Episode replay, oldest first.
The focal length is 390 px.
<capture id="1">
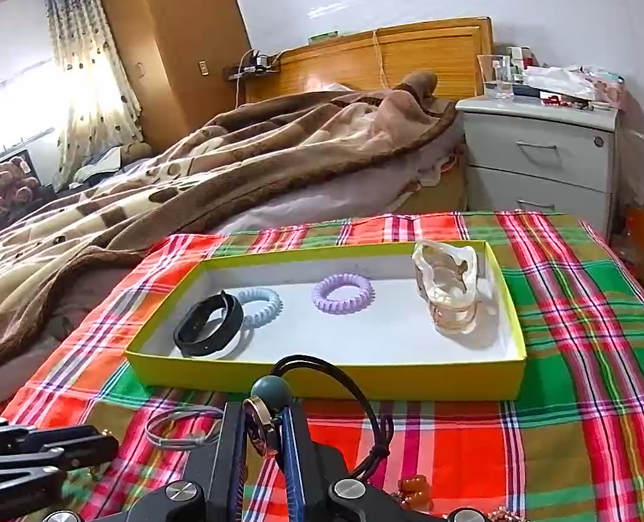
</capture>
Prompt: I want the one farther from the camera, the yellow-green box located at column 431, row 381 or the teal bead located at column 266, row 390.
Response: the yellow-green box

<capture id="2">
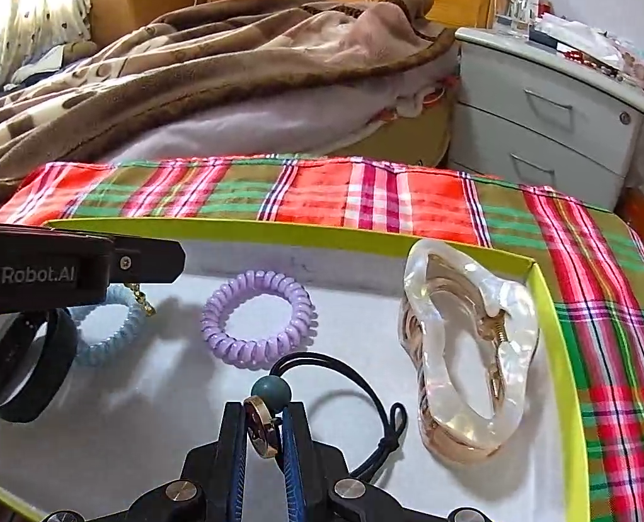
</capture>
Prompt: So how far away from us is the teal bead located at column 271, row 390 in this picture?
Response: 11.6 centimetres

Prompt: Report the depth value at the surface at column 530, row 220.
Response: 24.4 centimetres

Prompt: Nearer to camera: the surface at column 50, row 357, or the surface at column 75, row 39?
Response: the surface at column 50, row 357

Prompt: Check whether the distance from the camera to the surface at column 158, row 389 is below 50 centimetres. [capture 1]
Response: yep

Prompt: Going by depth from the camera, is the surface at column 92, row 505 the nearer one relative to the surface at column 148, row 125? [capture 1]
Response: yep

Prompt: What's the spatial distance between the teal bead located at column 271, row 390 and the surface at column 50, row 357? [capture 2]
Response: 9.8 centimetres

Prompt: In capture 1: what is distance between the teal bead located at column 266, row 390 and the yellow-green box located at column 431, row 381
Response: 12.6 centimetres

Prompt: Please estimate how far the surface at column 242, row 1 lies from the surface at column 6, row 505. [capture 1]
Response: 248.5 centimetres

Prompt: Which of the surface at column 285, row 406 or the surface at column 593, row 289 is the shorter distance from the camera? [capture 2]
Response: the surface at column 285, row 406

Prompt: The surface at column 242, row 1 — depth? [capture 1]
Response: 190.8 centimetres

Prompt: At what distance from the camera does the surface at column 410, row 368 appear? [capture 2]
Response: 15.7 centimetres

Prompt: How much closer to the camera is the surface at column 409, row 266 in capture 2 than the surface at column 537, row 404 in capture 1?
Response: 4.4 centimetres

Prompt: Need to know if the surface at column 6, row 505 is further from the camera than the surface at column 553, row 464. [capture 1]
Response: nope

